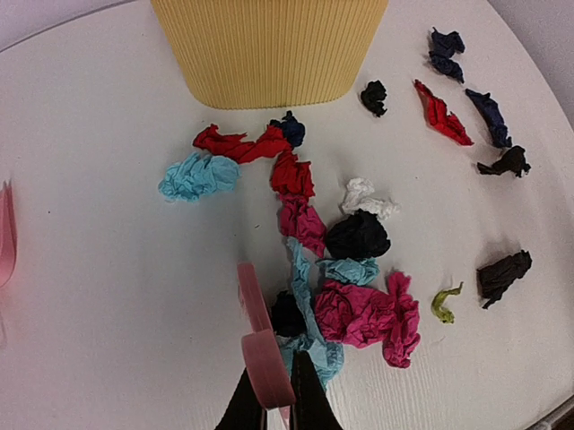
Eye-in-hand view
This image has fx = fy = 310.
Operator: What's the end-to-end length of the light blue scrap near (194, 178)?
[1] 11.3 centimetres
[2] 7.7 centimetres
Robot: [2] 7.7 centimetres
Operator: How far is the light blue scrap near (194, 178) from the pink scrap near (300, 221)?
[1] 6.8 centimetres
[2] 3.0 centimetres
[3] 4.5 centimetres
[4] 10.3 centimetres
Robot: [4] 10.3 centimetres
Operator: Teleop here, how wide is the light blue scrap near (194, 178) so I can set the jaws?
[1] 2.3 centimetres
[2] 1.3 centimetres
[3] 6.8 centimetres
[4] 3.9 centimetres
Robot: [4] 3.9 centimetres
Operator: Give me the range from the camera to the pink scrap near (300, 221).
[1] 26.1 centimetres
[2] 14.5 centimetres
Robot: [1] 26.1 centimetres
